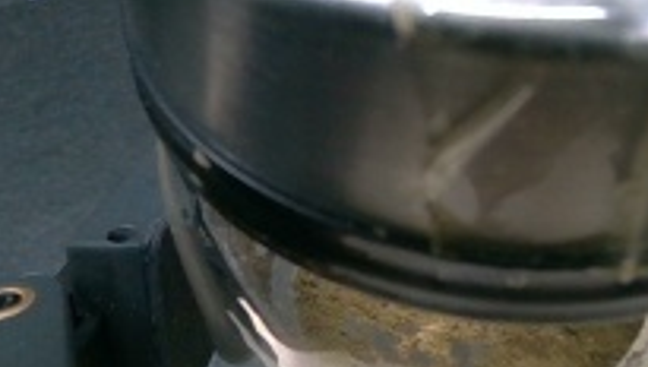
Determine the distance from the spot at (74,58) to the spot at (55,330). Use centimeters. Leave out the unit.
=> 19.1
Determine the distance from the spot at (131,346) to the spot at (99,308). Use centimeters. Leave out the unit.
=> 0.5
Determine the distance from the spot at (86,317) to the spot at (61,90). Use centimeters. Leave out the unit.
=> 16.9
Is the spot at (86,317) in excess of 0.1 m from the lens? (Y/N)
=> N
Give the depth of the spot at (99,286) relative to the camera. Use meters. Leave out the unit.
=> 0.078
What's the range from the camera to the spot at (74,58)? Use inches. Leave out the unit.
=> 9.5
